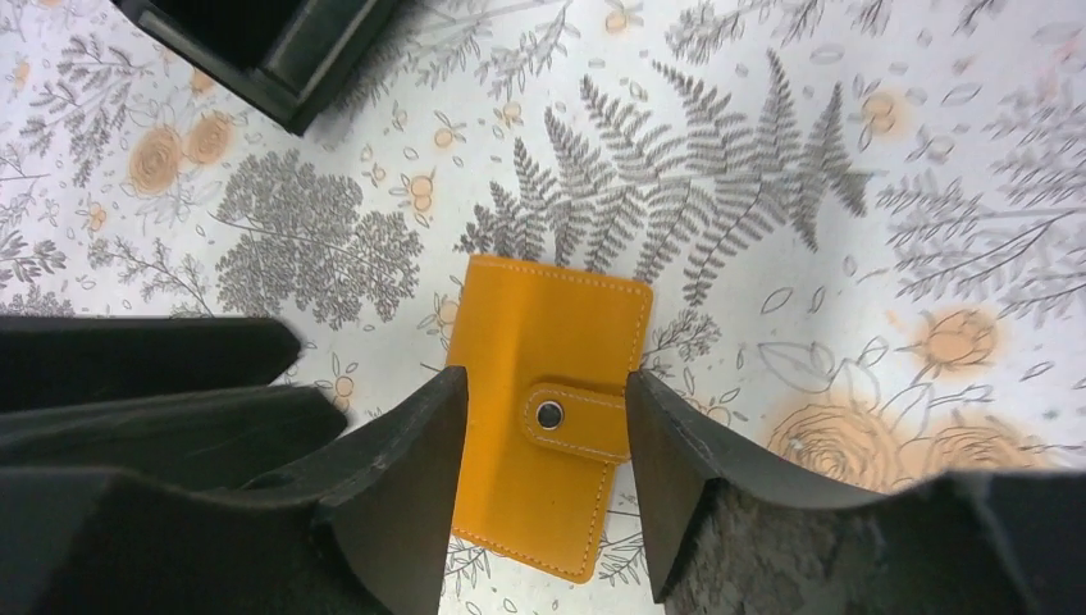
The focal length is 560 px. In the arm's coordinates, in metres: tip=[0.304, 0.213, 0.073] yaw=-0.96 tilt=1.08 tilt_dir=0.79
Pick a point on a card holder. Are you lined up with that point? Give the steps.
Card holder: at (548, 333)
Going straight down, the gripper lands at: (588, 387)
Error right in the image: about -0.014 m
Error up in the image: about 0.020 m
Image right, in the arm's axes = (cos(yaw), sin(yaw)) = (cos(-0.96), sin(-0.96)) = (0.574, -0.819)
Image up, in the arm's axes = (-sin(yaw), cos(yaw)) = (0.819, 0.574)
Move = error right * image right + error up * image up = -0.014 * (0.574, -0.819) + 0.020 * (0.819, 0.574) = (0.008, 0.023) m
New position = tip + move = (0.304, 0.213) + (0.008, 0.023) = (0.312, 0.236) m
Distance to move = sqrt(0.008^2 + 0.023^2) = 0.024 m
Lined up (within 0.02 m)? 0.024 >= 0.02, so no
